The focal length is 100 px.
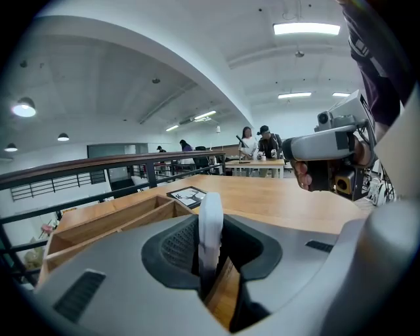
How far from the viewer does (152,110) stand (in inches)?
181.40

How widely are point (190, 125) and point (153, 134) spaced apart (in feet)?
9.229

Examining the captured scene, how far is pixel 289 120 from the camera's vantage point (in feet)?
14.581

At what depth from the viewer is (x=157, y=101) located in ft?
13.462

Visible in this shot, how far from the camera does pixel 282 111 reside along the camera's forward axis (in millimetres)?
4523

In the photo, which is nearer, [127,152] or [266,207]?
[266,207]

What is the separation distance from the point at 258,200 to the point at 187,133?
756.9 cm

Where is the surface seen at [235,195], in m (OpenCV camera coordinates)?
(0.132, 0.145, 0.487)

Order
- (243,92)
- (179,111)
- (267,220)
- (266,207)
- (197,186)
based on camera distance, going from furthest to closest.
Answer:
(179,111) → (243,92) → (197,186) → (266,207) → (267,220)

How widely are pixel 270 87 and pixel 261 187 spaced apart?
550.0 cm

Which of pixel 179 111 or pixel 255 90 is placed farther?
pixel 179 111

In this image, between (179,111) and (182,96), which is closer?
(182,96)

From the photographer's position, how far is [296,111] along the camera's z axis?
413.6 cm

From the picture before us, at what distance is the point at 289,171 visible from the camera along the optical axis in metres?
4.228

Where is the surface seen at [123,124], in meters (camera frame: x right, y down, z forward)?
(-5.559, -2.745, 4.904)

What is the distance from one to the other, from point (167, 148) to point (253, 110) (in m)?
6.422

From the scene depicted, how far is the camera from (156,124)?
21.699 ft

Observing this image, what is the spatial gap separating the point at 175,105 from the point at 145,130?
3142 mm

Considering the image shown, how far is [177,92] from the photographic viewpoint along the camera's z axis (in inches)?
145.33

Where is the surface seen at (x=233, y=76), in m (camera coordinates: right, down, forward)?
(0.863, -3.296, 2.783)

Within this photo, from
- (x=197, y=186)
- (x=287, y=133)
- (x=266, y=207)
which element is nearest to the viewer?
(x=266, y=207)

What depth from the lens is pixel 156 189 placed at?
65.1cm

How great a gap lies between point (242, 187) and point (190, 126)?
744.9cm
